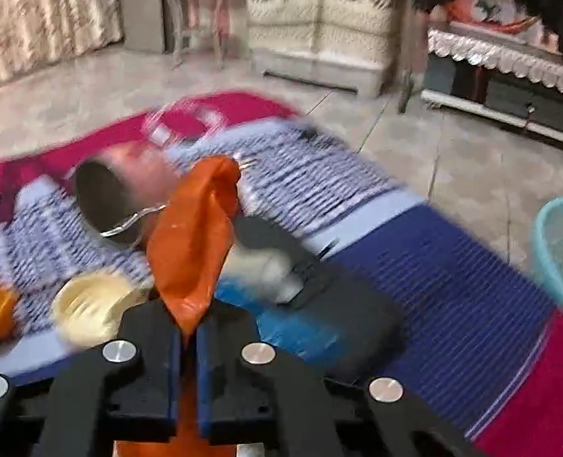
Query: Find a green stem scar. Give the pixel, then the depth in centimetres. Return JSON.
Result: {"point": null, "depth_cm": null}
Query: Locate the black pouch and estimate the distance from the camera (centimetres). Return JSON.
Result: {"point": [327, 314], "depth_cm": 26.4}
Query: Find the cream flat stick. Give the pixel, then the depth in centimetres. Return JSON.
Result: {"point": null, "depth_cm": null}
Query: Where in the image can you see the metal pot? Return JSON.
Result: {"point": [115, 202]}
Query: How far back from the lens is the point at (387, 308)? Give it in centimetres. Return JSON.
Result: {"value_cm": 27.1}
